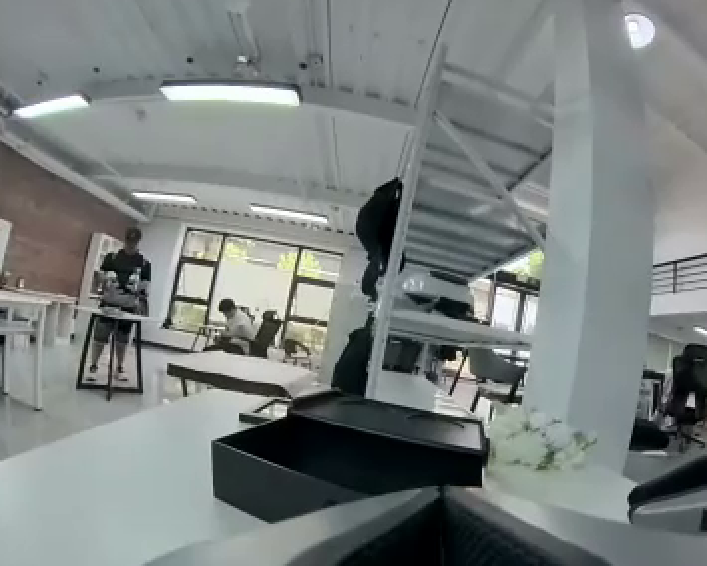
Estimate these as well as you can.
- the black box at pixel column 349, row 449 distance from viewpoint: 0.33 metres.
- straight-line distance the spot at column 389, row 475 to the black box at pixel column 349, row 449: 0.06 metres.
- further back: the spot at column 401, row 70 or the spot at column 291, row 270: The spot at column 291, row 270.
- the spot at column 467, row 148 depth from viewpoint: 0.92 metres.
- distance from camera to the spot at column 504, row 282: 4.47 metres.
- nearer of the spot at column 670, row 463 and the spot at column 190, row 170: The spot at column 670, row 463.
- distance from camera to the spot at column 389, row 475: 0.30 metres.
- line length the spot at column 670, row 463 to the spot at column 467, row 148: 3.31 metres.
